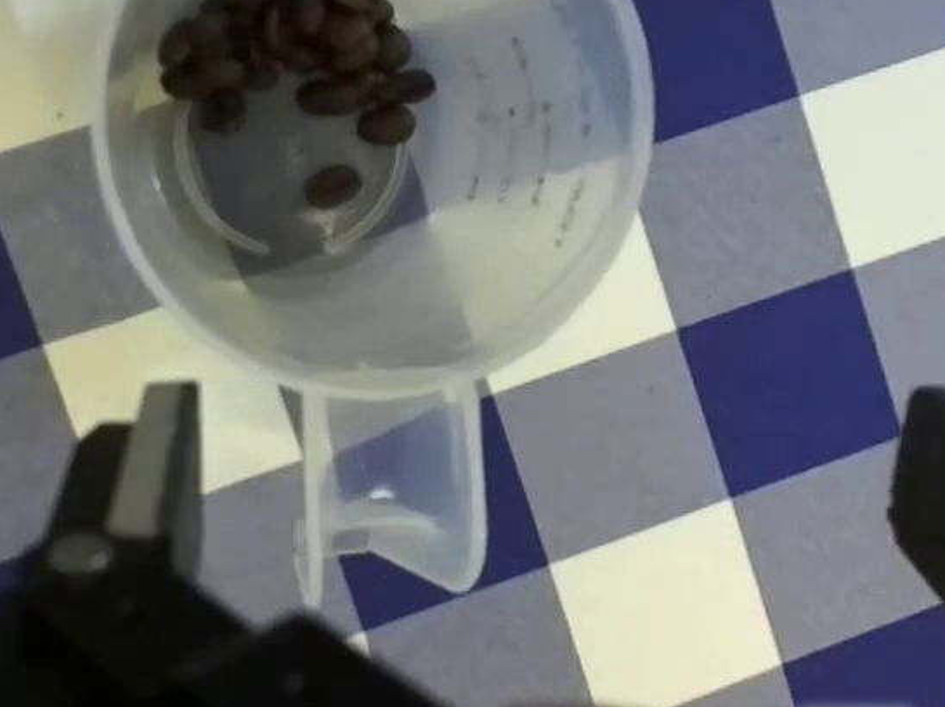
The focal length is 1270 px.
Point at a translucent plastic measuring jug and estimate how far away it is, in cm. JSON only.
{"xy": [377, 298], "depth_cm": 26.8}
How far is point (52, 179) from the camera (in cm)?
26.7
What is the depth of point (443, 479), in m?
0.279
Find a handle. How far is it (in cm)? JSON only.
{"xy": [392, 451], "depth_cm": 27.8}
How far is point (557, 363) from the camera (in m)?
0.283
